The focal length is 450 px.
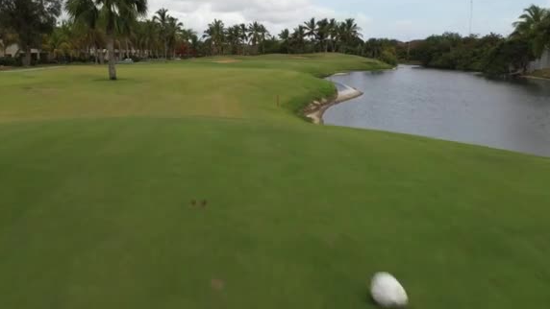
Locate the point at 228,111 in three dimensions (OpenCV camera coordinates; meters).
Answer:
(-2.56, -2.35, 24.82)

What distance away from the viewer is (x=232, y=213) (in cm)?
663

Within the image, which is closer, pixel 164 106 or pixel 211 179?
pixel 211 179

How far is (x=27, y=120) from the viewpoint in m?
17.0

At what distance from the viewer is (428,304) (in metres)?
4.88

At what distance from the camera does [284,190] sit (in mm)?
7591

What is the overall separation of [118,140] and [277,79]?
33.3 m

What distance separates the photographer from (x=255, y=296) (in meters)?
4.79

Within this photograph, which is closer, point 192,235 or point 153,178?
point 192,235

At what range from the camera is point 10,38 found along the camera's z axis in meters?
79.2

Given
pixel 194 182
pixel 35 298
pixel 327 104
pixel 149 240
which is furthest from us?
pixel 327 104

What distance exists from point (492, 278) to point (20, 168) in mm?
7924

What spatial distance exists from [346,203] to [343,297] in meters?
2.51

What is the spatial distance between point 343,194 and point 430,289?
2731 millimetres

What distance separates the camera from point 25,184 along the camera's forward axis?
7.53 metres

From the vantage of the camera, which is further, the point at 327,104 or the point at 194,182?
the point at 327,104

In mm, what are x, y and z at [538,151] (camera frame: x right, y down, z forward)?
(13145, -169, 22572)

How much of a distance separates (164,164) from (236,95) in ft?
76.9

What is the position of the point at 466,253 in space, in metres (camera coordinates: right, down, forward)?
(2.52, 1.31, 5.96)

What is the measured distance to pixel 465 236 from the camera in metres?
6.43

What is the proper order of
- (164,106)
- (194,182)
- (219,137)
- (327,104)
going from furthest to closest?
(327,104) → (164,106) → (219,137) → (194,182)

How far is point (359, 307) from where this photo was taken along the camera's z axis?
15.5ft

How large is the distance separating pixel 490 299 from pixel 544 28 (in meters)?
90.8
